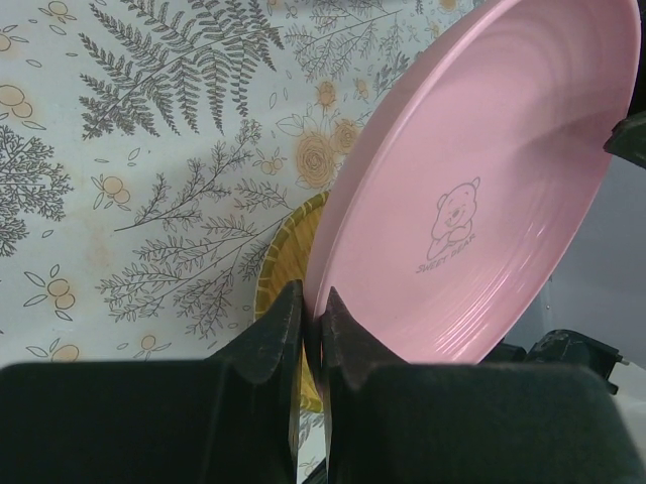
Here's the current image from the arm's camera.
Q1. Point (x=487, y=359) closer than 0.7 m to the lens? Return a boolean.
A1. true

Q2. Work out which of point (x=422, y=166) and point (x=536, y=254) is closer to the camera.
A2. From the camera's viewpoint, the closer of point (x=422, y=166) and point (x=536, y=254) is point (x=422, y=166).

Q3. Determine the additional camera distance of point (x=111, y=64) over point (x=264, y=460). Report lengths in meters.
A3. The depth gap between point (x=264, y=460) and the farther point (x=111, y=64) is 0.152 m.

